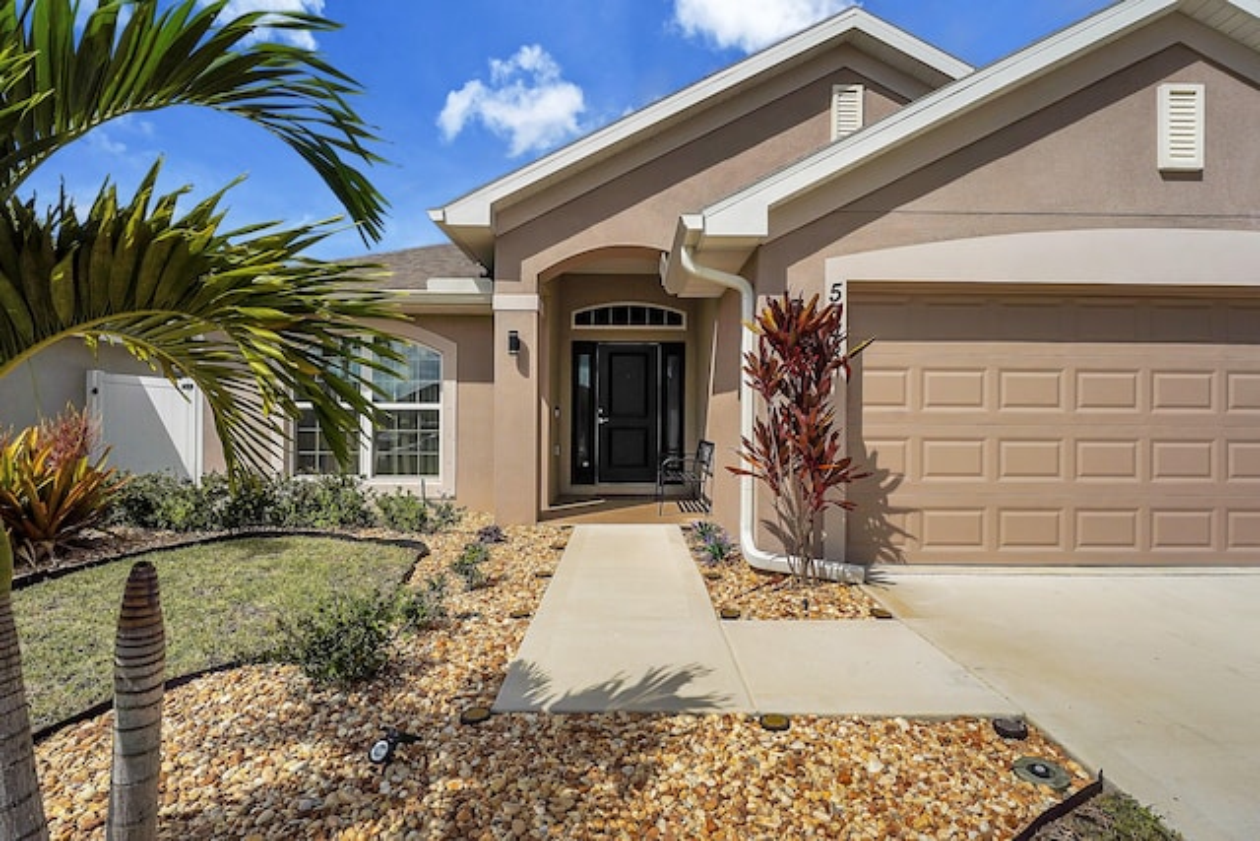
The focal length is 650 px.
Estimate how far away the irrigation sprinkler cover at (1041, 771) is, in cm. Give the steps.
Edges: (1012, 763), (1070, 781)
Real span ~ 24.8 cm
Span in the image = sqrt((1070 - 1012)**2 + (781 - 763)**2) = 61 px
Distance = focal length * real span / span in the image = 650 * 24.8 / 61 = 264.3 cm
